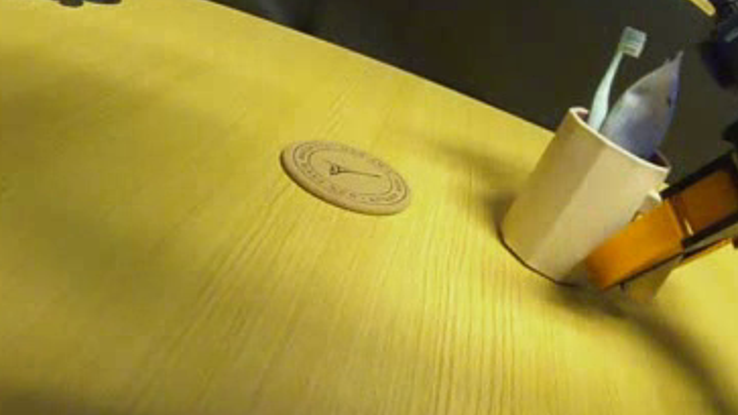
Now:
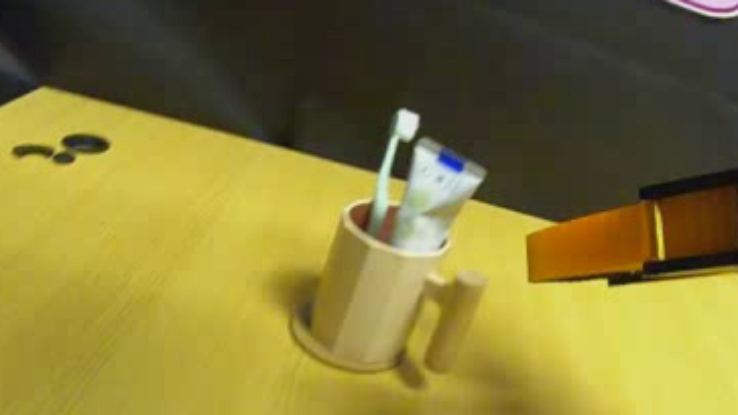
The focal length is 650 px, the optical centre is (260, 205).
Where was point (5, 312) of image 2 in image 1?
out of view
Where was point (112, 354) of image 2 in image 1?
[71, 149]
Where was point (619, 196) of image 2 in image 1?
hidden
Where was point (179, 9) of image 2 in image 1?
out of view
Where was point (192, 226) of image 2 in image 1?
[190, 71]
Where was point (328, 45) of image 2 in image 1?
out of view
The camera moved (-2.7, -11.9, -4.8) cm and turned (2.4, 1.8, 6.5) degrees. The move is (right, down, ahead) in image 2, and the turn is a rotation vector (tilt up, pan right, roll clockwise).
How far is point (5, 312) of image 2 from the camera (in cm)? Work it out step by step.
Match in image 1: out of view, so can't triangulate
Estimated depth ≈ 42.0 cm
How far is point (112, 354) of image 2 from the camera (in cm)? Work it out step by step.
Match in image 1: (71, 149)
Lens distortion: too large to triangulate
Estimated depth ≈ 40.7 cm
